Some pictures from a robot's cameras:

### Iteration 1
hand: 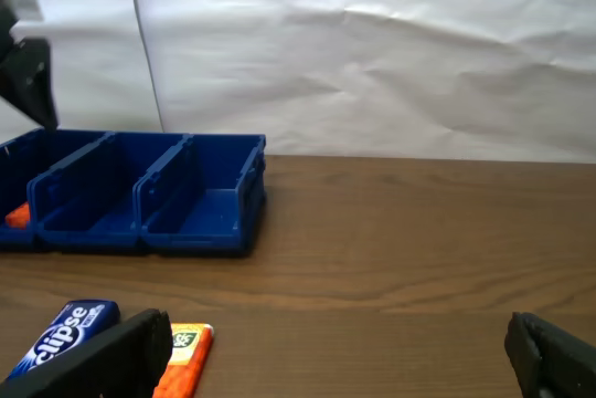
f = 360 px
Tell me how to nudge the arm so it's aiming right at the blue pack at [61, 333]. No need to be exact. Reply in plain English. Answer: Getting the TCP in line with the blue pack at [61, 333] takes 20 centimeters left and 13 centimeters down.

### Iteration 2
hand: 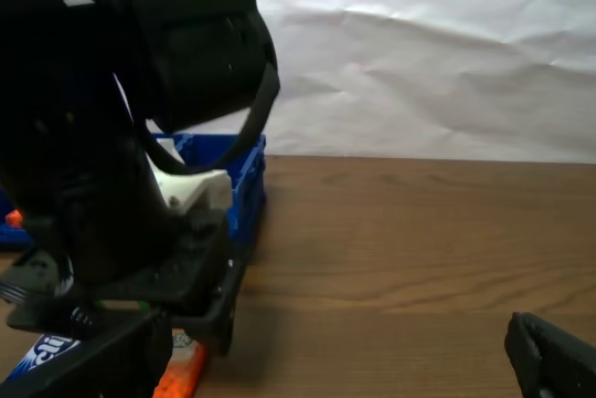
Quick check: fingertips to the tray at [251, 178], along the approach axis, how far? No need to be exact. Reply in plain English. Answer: Counting only the direction the gripper points, the tray at [251, 178] is ahead of the jaw tips by 28 centimeters.
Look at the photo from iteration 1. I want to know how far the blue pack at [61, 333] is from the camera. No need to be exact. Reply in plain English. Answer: Relative to the camera, the blue pack at [61, 333] sits at a depth of 26 centimeters.
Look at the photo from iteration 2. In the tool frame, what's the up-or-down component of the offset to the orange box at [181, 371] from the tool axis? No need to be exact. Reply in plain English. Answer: In the wrist view, the vertical jog that puts the tool tip in line with the orange box at [181, 371] is 15 centimeters down.
